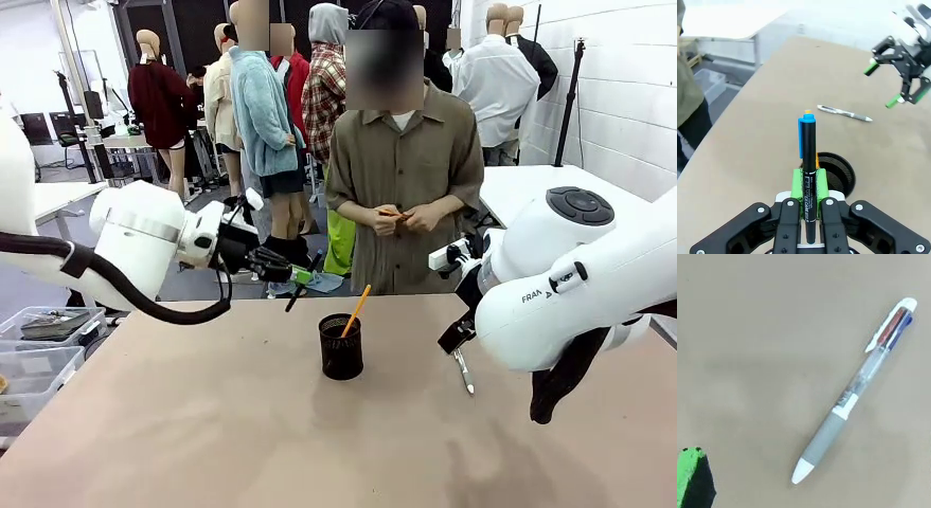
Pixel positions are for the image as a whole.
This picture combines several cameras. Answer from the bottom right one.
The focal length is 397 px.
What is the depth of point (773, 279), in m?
0.251
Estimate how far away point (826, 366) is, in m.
0.250
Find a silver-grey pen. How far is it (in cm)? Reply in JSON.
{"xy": [857, 391], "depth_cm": 24.4}
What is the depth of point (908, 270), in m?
0.264
